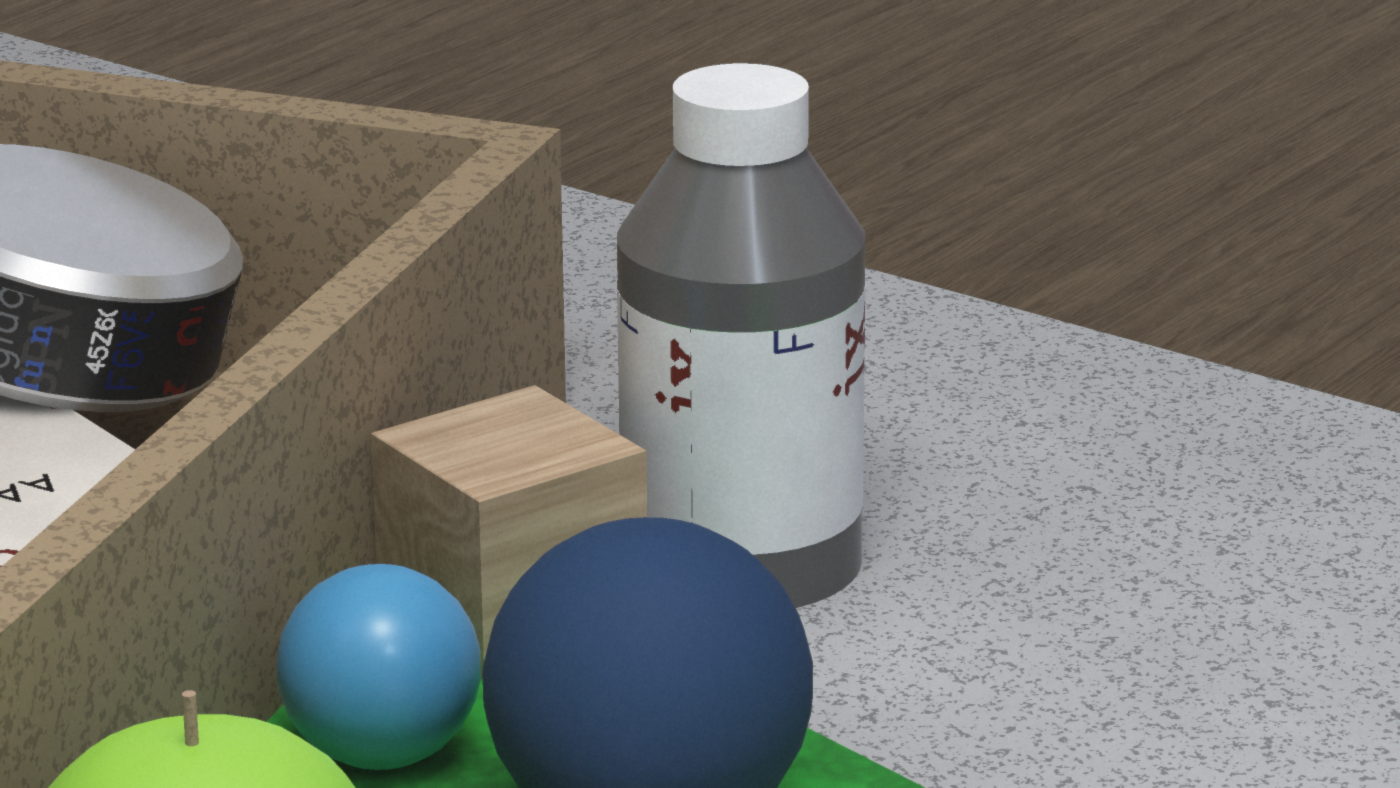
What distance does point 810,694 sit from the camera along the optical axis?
0.84 meters

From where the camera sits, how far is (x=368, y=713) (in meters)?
0.86

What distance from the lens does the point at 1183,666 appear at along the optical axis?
0.93 m

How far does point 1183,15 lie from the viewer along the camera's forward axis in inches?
165.39

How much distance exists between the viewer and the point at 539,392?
3.123 feet

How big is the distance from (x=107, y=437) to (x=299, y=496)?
79 millimetres

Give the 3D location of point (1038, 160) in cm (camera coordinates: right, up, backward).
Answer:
(30.9, 21.3, -383.4)

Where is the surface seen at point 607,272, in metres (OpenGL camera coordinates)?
(-0.025, 0.033, -1.135)

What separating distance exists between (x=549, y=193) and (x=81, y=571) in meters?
0.24

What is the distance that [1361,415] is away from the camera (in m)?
1.05

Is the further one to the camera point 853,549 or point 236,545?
point 853,549

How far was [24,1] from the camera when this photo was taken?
13.983ft

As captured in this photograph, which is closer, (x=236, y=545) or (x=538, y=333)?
(x=236, y=545)

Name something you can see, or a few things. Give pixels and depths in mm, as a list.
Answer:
- bottle [748,332]: 922 mm

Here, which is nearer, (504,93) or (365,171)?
(365,171)

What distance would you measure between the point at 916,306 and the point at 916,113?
285.0 cm

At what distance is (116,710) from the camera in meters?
0.83

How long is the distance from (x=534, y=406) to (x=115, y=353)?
10.2 centimetres
